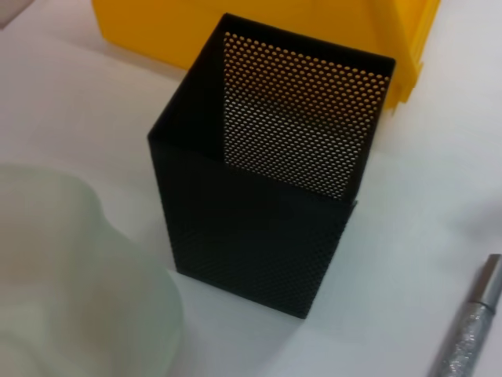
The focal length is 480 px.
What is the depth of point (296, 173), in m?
0.253
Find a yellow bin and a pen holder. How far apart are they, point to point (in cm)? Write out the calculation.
Yellow bin: pixel (169, 27), depth: about 29.8 cm
Pen holder: pixel (267, 203), depth: about 16.3 cm
Offset across the image: about 11.9 cm
Depth offset = 29.8 - 16.3 = 13.5 cm
Total distance = sqrt(offset across the image^2 + depth offset^2) = sqrt(11.9^2 + 13.5^2) = 18.0 cm
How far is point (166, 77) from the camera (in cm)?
32.6
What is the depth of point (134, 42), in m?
0.326
